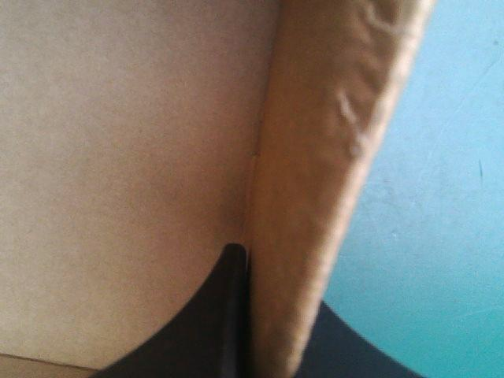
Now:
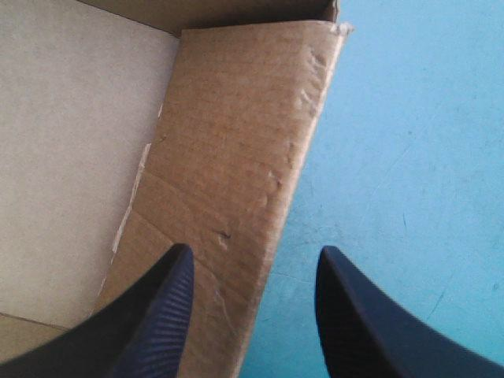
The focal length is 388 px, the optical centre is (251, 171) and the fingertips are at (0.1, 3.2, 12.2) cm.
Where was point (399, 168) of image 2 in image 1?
[477, 96]
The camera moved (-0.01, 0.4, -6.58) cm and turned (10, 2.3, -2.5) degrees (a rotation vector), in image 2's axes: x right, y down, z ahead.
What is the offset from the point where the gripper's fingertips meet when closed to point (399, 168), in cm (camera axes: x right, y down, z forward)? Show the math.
Match in image 1: (477, 96)
Lens distortion: small
Corrected for the turn = (477, 96) rotated by (-10, -2.3, 2.5) degrees = (455, 175)
Shift in x = 455 − 399 = 56 px
Pixels from centre = 455 − 251 = 204 px
Depth = (focal length × move right − pixels from centre × move ahead) / shift = (388 × (-0.01) − 204 × (-6.58)) / 56 = (-3.88 − (-1342.32)) / 56 = 1338.44 / 56 = 23.9 cm
Right of the camera = (x − centre x) × depth / focal length = (399 − 251) × 23.9 / 388 = 9.1 cm
Down from the camera = (y − centre y) × depth / focal length = (168 − 171) × 23.9 / 388 = -0.2 cm
From the fingertips = (right, down, depth) − fingertips = (9.1, -0.2, 23.9) − (0.1, 3.2, 12.2) = (9.0, -3.4, 11.7) cm
Between the fingers? no
